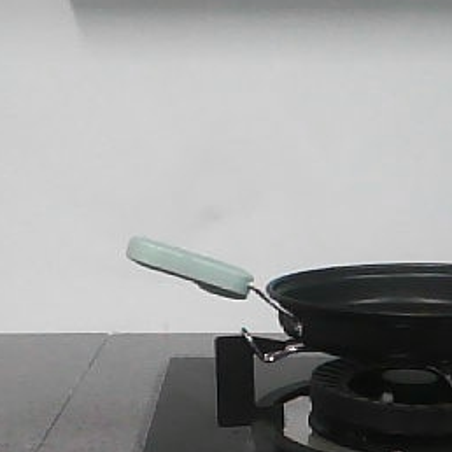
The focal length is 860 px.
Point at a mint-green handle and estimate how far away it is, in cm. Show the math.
Pixel: (228, 281)
Edge pixels: (127, 247), (250, 288)
Span in pixels = sqrt((250 - 127)**2 + (288 - 247)**2) = 130 px
Physical span ~ 6.1 cm
Distance from the camera = focal length * physical span / span in pixels = 860 * 6.1 / 130 = 40.4 cm
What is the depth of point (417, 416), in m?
0.424
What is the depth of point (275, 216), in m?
0.722
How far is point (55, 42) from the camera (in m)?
0.682
